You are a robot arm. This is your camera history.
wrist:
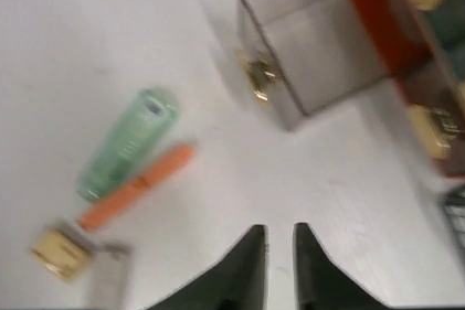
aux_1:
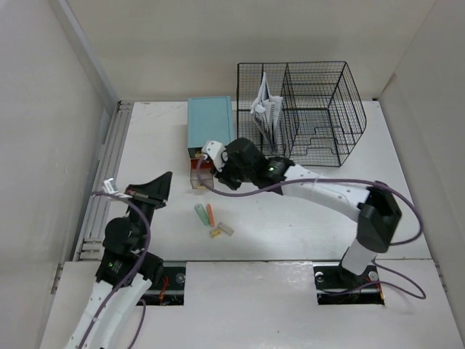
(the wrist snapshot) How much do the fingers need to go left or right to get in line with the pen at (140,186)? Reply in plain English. My estimate is 3.7 in left.
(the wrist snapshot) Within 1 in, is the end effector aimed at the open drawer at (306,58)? no
